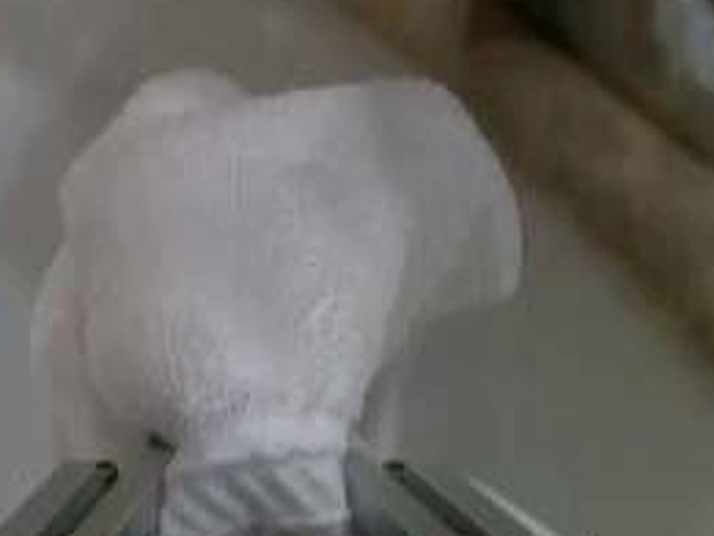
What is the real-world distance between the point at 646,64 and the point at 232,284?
150 mm

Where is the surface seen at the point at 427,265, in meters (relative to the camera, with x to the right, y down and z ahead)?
(0.014, -0.001, 0.193)

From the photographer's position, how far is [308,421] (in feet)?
0.534

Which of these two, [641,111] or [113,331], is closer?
[113,331]

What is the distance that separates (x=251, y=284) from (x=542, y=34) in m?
0.145

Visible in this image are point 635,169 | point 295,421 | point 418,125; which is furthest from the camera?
point 635,169

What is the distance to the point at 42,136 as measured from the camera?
0.316 m

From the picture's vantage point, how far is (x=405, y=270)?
18.8 centimetres

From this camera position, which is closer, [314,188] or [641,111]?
[314,188]

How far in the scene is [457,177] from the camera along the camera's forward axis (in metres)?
0.200

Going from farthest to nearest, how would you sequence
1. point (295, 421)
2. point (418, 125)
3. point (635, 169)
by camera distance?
point (635, 169), point (418, 125), point (295, 421)

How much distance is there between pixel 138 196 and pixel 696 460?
16.3 centimetres

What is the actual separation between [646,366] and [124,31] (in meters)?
0.192

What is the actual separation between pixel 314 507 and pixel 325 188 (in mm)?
51

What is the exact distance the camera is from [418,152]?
0.645 feet

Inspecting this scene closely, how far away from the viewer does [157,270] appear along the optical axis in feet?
0.564

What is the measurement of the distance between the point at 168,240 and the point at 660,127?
159 mm

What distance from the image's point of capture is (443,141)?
200mm

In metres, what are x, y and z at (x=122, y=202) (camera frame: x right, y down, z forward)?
(-0.049, -0.010, 0.180)

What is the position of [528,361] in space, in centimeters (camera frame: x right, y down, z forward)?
(4.9, 2.0, 28.0)

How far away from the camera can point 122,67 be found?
1.056 ft

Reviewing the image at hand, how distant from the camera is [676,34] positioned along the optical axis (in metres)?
0.261
